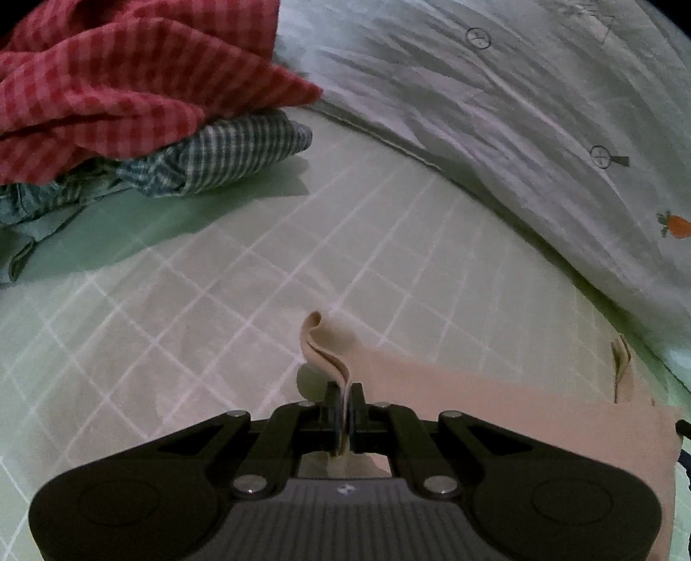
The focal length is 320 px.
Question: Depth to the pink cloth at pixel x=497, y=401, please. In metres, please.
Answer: 0.19

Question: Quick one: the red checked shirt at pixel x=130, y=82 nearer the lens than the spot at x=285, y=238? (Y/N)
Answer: Y

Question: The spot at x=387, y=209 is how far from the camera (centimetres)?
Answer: 29

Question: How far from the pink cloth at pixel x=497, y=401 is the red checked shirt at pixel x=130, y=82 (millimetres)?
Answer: 320

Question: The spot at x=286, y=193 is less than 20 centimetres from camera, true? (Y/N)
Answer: N

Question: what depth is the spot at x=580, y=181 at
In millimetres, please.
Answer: 273

